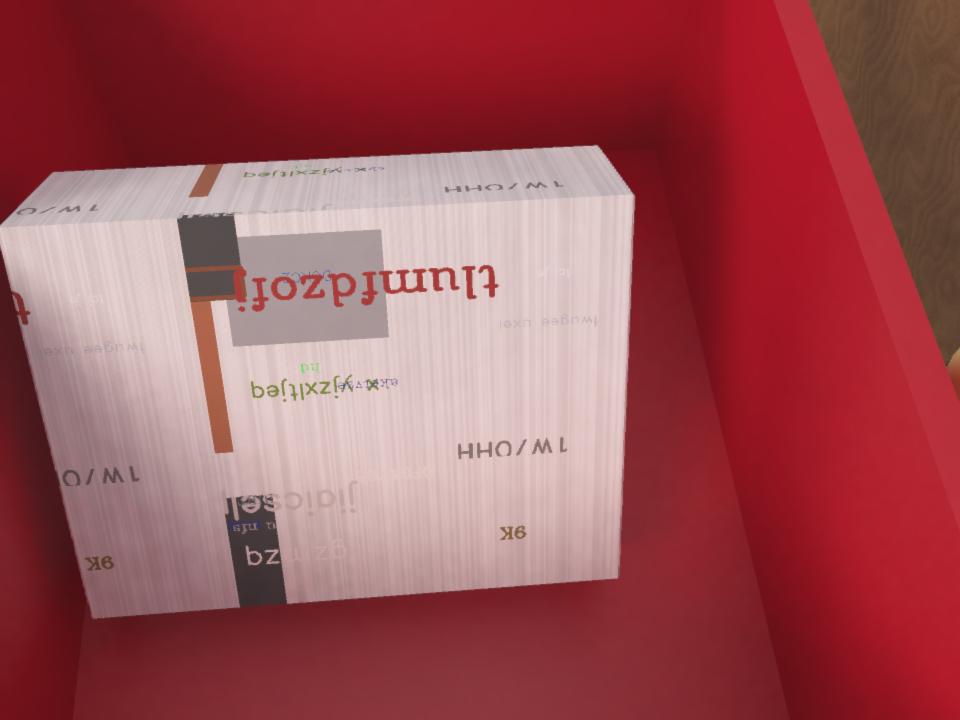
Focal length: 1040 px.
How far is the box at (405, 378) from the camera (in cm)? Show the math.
Real size ≈ 19.8 cm
Endpoints: (38, 397), (627, 367)
Apparent size = √((627 - 38)² + (397 - 367)²) = 590 px
Distance = focal length · real size / apparent size = 1040 · 19.8 / 590 = 34.9 cm
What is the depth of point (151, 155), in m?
0.533
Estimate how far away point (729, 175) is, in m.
0.438
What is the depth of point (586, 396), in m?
0.364
